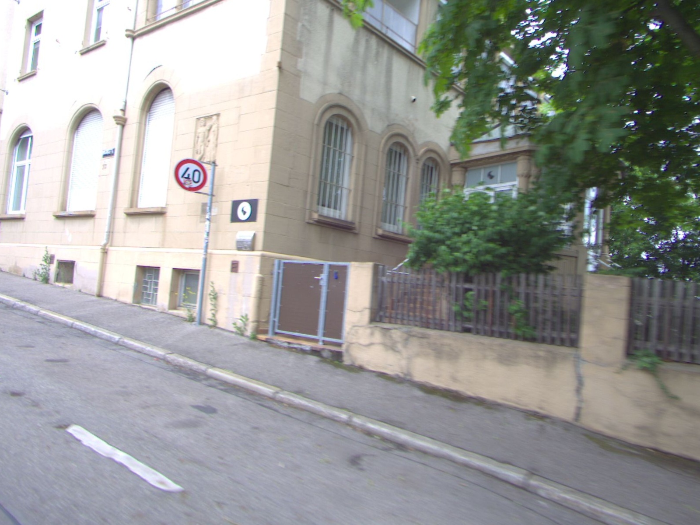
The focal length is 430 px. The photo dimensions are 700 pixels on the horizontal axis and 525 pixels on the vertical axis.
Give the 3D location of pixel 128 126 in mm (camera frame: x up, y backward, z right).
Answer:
(3083, -10627, -5211)

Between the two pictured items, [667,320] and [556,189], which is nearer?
[667,320]

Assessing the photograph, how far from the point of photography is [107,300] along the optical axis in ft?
33.4

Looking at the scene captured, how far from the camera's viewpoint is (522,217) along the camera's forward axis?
4997 mm

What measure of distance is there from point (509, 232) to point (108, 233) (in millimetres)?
9248

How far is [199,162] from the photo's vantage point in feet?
31.0

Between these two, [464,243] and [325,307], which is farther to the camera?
[325,307]

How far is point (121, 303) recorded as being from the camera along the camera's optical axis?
32.0ft

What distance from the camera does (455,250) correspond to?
5.56 m

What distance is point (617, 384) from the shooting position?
434 centimetres

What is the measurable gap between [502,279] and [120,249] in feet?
28.5

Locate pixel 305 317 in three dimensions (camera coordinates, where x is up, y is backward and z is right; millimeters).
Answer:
(-877, -7193, -731)

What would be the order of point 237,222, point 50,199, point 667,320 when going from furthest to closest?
point 50,199
point 237,222
point 667,320

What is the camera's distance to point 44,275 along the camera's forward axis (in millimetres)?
11973

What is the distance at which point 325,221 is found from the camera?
8481 millimetres

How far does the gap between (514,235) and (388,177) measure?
5.30 metres

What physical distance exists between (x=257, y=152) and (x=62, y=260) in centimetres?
711

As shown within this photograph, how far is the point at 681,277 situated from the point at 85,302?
10.9m

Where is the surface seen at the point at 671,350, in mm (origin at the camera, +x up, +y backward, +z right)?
(-860, -4210, 3290)

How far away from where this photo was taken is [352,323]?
252 inches

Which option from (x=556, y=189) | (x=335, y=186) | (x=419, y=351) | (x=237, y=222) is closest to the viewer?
(x=556, y=189)

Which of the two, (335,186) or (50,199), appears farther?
(50,199)

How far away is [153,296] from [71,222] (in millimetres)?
4066
